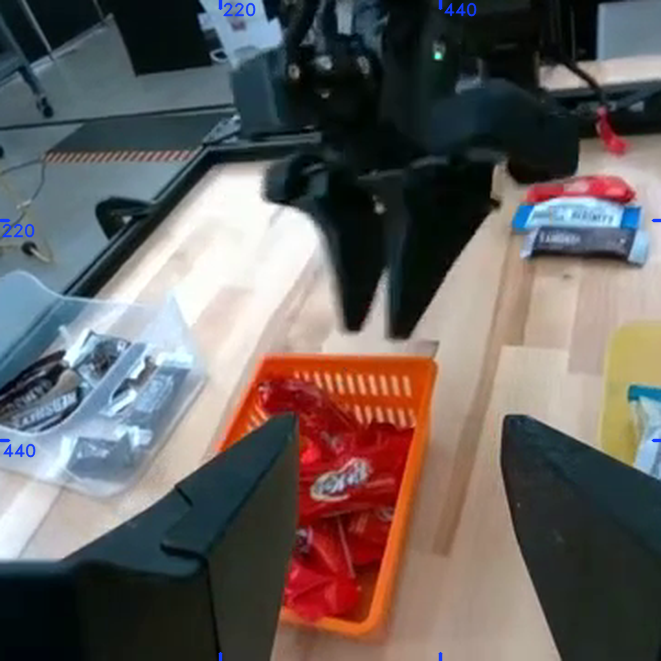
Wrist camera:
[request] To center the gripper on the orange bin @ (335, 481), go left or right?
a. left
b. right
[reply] a
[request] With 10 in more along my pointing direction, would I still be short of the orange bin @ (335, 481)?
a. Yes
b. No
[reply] b
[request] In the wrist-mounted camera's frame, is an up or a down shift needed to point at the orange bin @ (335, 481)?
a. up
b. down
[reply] b
